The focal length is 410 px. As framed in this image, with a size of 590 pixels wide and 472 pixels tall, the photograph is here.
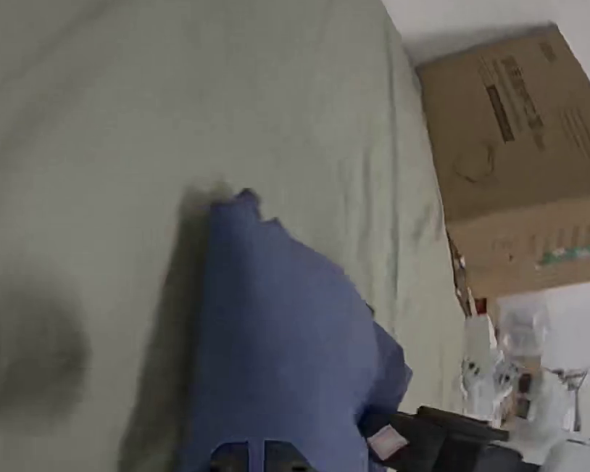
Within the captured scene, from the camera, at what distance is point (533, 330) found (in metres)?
1.39

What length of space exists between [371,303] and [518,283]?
1033 mm

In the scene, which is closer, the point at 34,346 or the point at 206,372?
the point at 34,346

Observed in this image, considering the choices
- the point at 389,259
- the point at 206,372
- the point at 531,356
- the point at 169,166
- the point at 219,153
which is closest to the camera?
the point at 206,372

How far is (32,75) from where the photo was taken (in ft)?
0.43

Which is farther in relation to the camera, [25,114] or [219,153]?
[219,153]

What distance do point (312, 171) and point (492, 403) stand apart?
2.665ft

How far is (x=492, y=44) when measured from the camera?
1.12 m

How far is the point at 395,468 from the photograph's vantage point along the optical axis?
24.0 cm

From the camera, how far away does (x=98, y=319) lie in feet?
0.45

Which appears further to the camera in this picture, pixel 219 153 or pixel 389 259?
pixel 389 259

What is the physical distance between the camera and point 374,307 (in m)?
0.39

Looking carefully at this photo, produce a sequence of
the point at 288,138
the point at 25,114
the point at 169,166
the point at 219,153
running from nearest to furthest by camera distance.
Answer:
1. the point at 25,114
2. the point at 169,166
3. the point at 219,153
4. the point at 288,138

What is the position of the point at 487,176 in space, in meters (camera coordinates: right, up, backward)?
(0.476, 0.153, -0.954)

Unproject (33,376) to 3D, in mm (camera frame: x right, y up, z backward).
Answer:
(-84, -44, -109)

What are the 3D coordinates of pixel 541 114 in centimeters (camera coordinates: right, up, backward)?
(64.7, 32.9, -94.4)

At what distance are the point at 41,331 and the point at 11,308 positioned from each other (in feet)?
0.04

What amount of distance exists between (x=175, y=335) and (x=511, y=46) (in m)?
1.32

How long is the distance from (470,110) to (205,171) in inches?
41.63

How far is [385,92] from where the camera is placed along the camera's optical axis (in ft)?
2.18

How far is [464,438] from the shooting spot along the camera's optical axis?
226 millimetres

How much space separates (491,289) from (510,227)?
15.12 inches

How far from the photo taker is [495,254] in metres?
1.05
